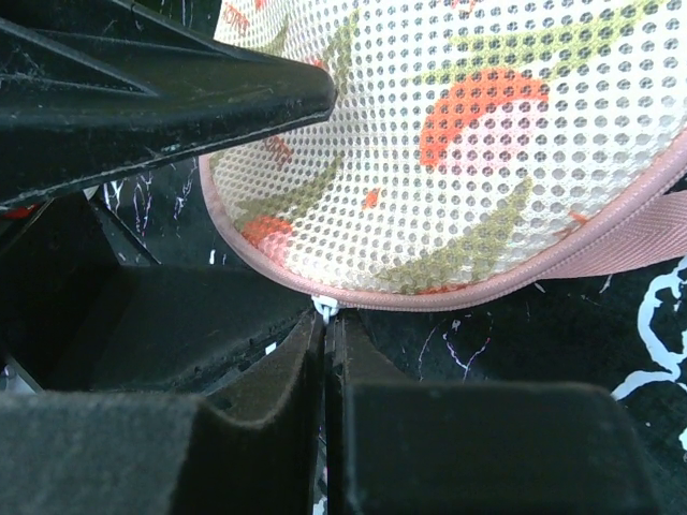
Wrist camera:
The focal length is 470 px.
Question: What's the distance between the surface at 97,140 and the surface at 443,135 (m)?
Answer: About 0.07 metres.

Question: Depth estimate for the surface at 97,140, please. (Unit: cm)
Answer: About 8 centimetres.

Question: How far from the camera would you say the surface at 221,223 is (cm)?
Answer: About 15 centimetres.

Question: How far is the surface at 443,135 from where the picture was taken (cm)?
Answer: About 11 centimetres.

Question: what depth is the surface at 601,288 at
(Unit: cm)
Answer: About 14 centimetres.

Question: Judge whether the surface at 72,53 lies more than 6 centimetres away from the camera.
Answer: Yes.

